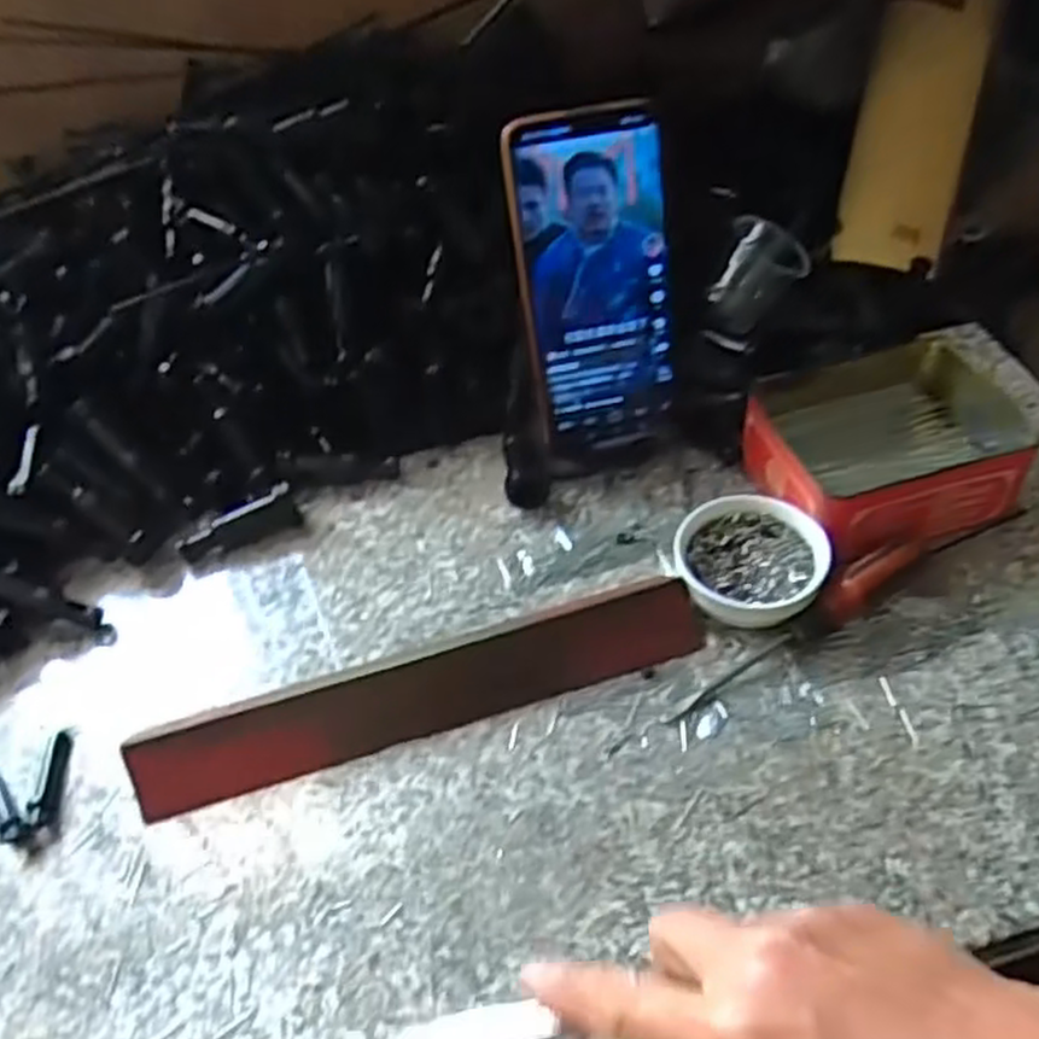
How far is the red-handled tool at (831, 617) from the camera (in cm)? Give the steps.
Edges: (681, 724), (894, 545)
True size across the view ≈ 12.9 cm
Size in pixels = √((894 - 681)² + (724 - 545)²) = 278 px
Focal length ≈ 940 px
Distance from the camera = focal length × true size / size in pixels = 940 × 12.9 / 278 = 43.6 cm
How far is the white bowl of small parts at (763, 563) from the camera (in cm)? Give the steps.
Edges: (671, 560), (833, 560)
True size across the view ≈ 7.9 cm
Size in pixels = 833 - 671 = 162 px
Distance from the camera = focal length × true size / size in pixels = 940 × 7.9 / 162 = 45.8 cm
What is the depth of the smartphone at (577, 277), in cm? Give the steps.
Edges: (575, 108), (624, 447)
True size across the view ≈ 17.4 cm
Size in pixels = √((624 - 575)² + (447 - 108)²) = 343 px
Distance from the camera = focal length × true size / size in pixels = 940 × 17.4 / 343 = 47.7 cm
